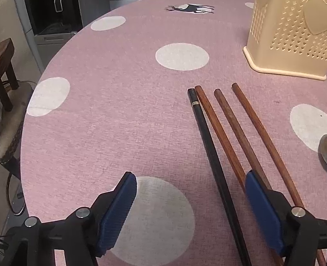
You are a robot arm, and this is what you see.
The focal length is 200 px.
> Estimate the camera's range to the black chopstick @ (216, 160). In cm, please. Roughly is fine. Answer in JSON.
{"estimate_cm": 15}
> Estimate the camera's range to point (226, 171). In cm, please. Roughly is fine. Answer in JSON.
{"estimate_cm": 15}
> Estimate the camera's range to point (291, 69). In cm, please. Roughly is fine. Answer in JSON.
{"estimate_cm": 21}
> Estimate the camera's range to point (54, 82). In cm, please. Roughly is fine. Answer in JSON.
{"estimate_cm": 23}
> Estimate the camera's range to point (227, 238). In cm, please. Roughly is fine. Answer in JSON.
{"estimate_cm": 12}
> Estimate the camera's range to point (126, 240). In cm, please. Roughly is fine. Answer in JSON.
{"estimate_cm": 12}
